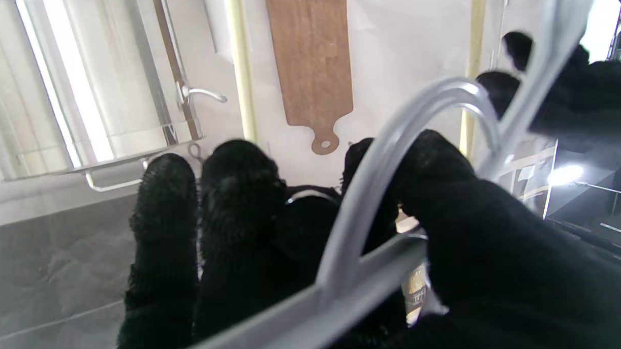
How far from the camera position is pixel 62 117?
380 millimetres

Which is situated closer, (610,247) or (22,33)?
(22,33)

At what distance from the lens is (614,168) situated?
12.484 feet

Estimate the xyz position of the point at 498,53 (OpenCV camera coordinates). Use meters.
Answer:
(0.515, -0.332, 0.779)

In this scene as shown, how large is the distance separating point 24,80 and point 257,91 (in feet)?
1.064

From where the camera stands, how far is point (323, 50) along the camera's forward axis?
0.524m

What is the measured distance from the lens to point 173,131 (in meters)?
0.435

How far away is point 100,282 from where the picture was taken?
16.84 inches

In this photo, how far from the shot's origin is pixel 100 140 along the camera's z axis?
40.1 centimetres

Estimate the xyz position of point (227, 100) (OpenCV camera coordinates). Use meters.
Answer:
(-0.138, -0.123, 0.459)

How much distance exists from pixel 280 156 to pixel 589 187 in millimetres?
5107

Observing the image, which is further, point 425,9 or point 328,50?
point 425,9

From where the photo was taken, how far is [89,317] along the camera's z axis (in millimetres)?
429

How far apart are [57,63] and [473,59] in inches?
21.43

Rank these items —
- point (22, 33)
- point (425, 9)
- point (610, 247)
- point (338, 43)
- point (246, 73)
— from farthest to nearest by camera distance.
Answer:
point (610, 247), point (425, 9), point (338, 43), point (22, 33), point (246, 73)

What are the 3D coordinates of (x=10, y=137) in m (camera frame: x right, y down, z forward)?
(-0.418, -0.052, 0.363)

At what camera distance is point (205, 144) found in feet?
1.495

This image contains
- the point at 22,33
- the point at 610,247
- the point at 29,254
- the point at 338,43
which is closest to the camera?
the point at 22,33

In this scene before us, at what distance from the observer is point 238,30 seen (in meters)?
0.222

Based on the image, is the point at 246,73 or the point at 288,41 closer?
the point at 246,73

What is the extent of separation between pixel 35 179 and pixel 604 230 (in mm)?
4652

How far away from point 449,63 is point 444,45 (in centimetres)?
4.5

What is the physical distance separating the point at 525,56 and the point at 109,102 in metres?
0.497
